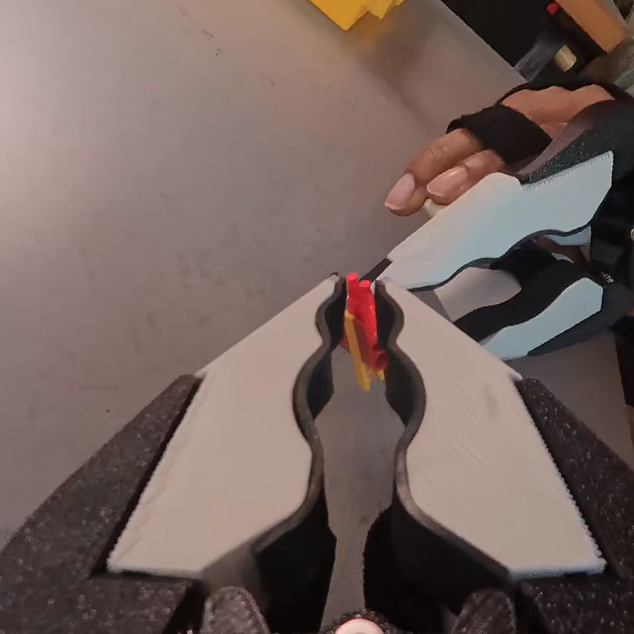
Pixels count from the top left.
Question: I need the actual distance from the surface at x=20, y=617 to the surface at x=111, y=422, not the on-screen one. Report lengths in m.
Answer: 0.101 m

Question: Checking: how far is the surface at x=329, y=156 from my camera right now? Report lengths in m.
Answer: 0.300 m

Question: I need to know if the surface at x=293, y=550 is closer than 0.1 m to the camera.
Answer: yes

